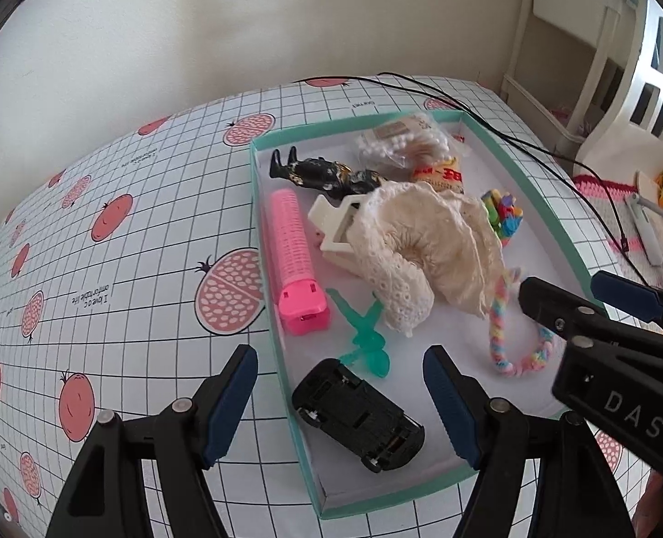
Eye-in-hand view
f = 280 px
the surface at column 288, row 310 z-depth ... 15.5 cm
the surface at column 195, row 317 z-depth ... 19.0 cm
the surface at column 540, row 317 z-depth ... 10.0 cm
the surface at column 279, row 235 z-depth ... 18.5 cm
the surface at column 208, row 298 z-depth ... 19.7 cm
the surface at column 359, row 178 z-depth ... 19.7 cm
